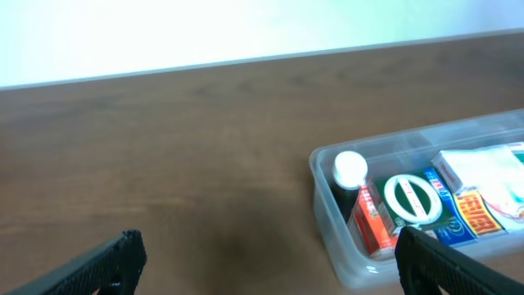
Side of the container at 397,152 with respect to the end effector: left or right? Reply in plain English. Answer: In this image, the container at 397,152 sits on the gripper's right.
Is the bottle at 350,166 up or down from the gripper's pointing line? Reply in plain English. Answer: In the tool frame, the vertical direction toward the bottle at 350,166 is down.
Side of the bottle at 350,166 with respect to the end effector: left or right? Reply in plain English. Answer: In this image, the bottle at 350,166 sits on the gripper's right.
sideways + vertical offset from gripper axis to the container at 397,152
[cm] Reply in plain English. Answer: To line the gripper up with the container at 397,152 in its own frame, it should move 16.1 centimeters to the right and 7.3 centimeters down.
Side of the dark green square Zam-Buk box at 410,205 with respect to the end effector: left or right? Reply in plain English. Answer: In this image, the dark green square Zam-Buk box at 410,205 sits on the gripper's right.
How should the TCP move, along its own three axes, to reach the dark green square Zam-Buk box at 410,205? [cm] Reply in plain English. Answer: Measured from the fingertips in the tool frame, the dark green square Zam-Buk box at 410,205 lies 15.3 centimeters to the right, 10.3 centimeters down and 15.1 centimeters forward.
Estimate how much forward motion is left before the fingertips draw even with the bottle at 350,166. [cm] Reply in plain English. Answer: Projected onto the approach axis, the distance from the fingertips to the bottle at 350,166 comes to 14.5 centimeters.
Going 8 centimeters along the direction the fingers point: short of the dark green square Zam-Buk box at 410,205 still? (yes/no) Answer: yes
